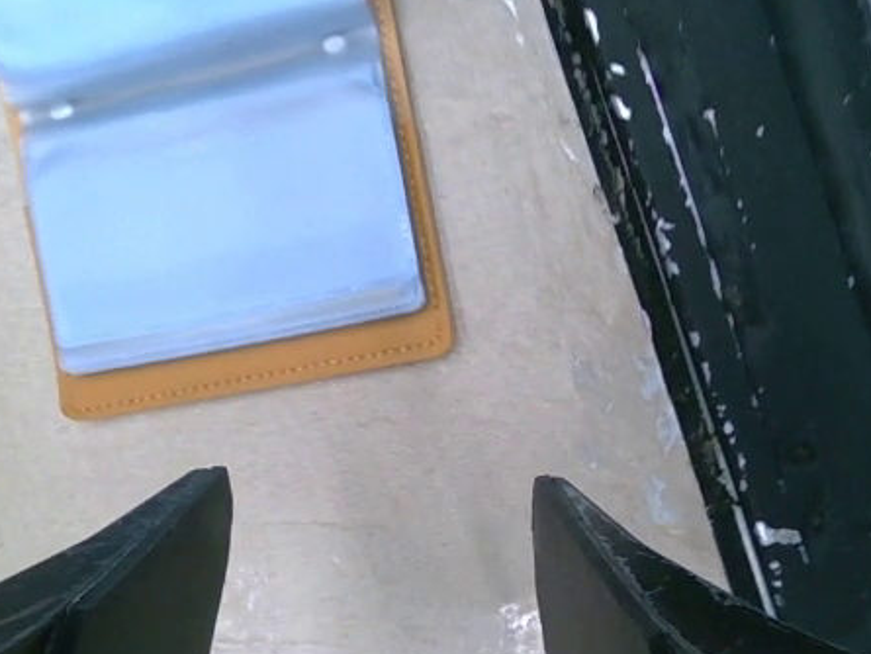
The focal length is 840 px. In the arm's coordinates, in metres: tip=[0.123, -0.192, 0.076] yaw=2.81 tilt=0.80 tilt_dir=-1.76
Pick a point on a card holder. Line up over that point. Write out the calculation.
Card holder: at (402, 333)
Spot straight below the gripper: (429, 442)
Error right in the image ≈ -0.006 m
Error up in the image ≈ 0.027 m
Image right, in the arm's axes = (cos(yaw), sin(yaw)) = (cos(2.81), sin(2.81)) = (-0.946, 0.326)
Image up, in the arm's axes = (-sin(yaw), cos(yaw)) = (-0.326, -0.946)
Move = error right * image right + error up * image up = -0.006 * (-0.946, 0.326) + 0.027 * (-0.326, -0.946) = (-0.003, -0.027) m
New position = tip + move = (0.123, -0.192) + (-0.003, -0.027) = (0.120, -0.219) m
Length of the move = sqrt((-0.003)^2 + (-0.027)^2) = 0.027 m
Already lined up (within 0.02 m)? 0.027 >= 0.02, so no
